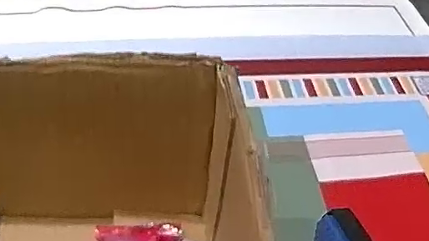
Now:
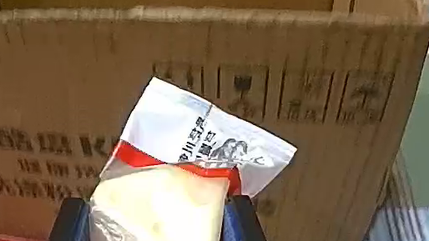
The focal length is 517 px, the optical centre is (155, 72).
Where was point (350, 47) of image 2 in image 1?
out of view
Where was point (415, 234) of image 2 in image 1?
out of view
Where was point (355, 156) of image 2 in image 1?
out of view
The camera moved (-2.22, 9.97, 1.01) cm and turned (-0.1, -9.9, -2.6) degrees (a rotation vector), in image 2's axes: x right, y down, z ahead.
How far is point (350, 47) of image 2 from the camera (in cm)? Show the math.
In image 1: out of view, so can't triangulate
Depth ≈ 15.2 cm
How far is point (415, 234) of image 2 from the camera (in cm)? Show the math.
In image 1: out of view, so can't triangulate
Depth ≈ 24.6 cm
